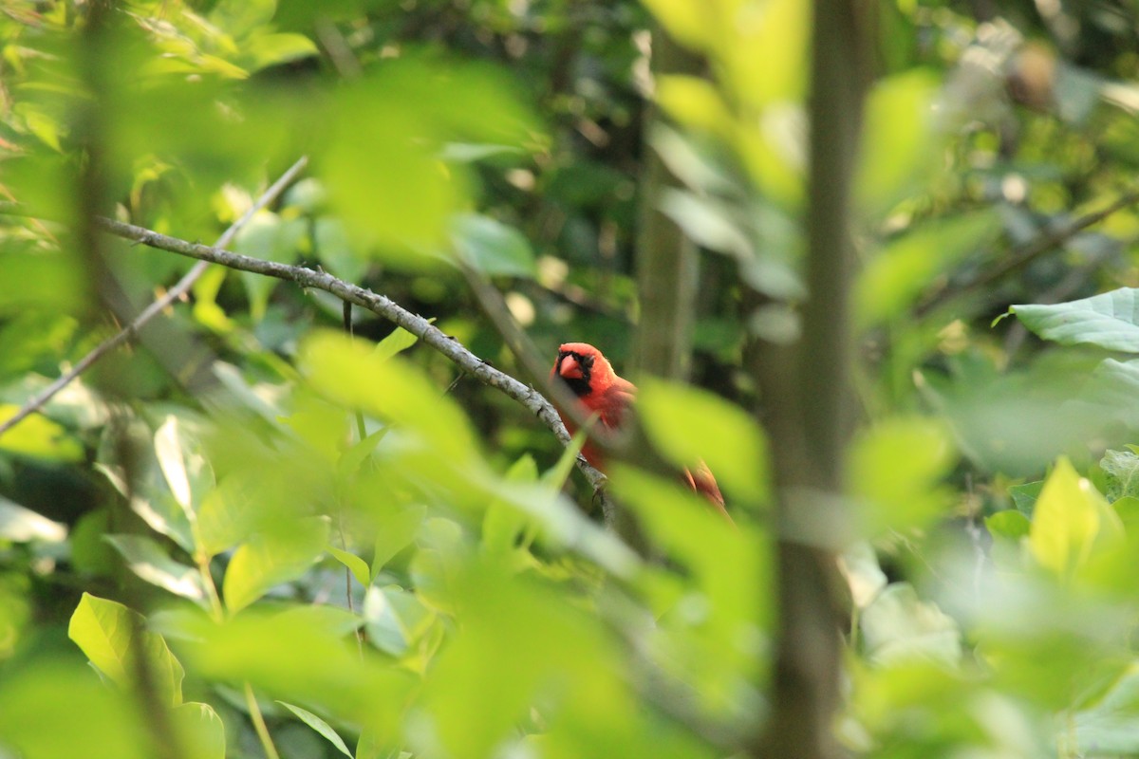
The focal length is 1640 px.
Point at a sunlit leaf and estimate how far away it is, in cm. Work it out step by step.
Position in the image: (706, 435)
Edge pixels: (640, 389), (767, 479)
Apparent span = √((767 − 640)² + (479 − 389)²) = 156 px
True span ≈ 5.7 cm
Distance = focal length × true span ÷ apparent span = 1640 × 5.7 ÷ 156 = 59.9 cm
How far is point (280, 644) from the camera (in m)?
0.59
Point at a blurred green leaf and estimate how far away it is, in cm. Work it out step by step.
Position in the image: (918, 263)
Edge pixels: (855, 308), (993, 211)
Apparent span = √((993 − 855)² + (308 − 211)²) = 169 px
True span ≈ 6.6 cm
Distance = focal length × true span ÷ apparent span = 1640 × 6.6 ÷ 169 = 64.0 cm
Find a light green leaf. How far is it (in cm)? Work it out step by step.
Position in the image: (388, 392)
Edge pixels: (304, 342), (475, 446)
Apparent span = √((475 − 304)² + (446 − 342)²) = 200 px
True span ≈ 7.4 cm
Distance = focal length × true span ÷ apparent span = 1640 × 7.4 ÷ 200 = 60.7 cm
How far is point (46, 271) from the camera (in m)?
0.69
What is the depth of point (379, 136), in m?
0.56
